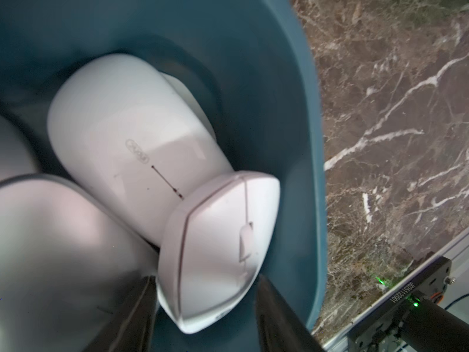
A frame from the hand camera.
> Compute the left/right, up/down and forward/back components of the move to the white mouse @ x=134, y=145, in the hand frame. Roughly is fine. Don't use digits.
left by three centimetres / up by six centimetres / forward by one centimetre
